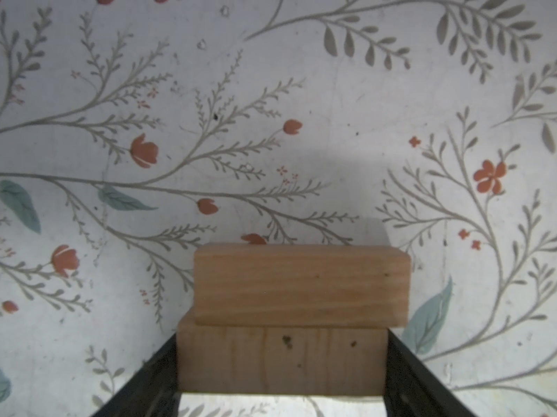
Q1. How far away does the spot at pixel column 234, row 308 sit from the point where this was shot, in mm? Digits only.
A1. 81

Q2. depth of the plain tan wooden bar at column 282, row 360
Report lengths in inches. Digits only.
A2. 3.2

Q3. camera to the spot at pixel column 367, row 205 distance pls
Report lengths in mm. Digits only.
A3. 93

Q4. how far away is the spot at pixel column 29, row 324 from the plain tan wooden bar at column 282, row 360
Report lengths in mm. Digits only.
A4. 107

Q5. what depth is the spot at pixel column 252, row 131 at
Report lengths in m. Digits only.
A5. 0.091

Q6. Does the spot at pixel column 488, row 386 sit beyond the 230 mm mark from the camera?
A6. no

